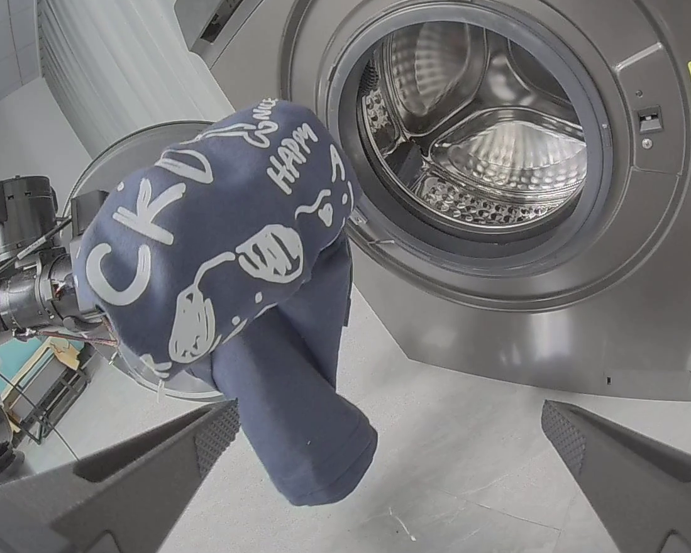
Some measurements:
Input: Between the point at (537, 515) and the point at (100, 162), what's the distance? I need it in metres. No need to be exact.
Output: 0.79
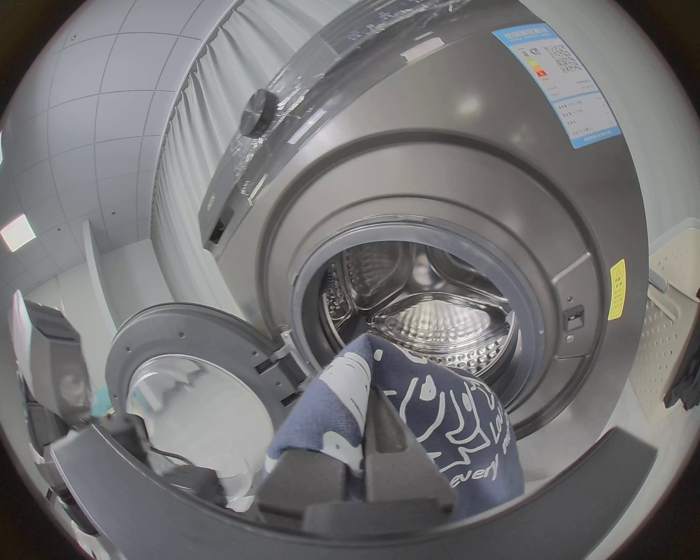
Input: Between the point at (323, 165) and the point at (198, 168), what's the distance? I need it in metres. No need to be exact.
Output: 1.65
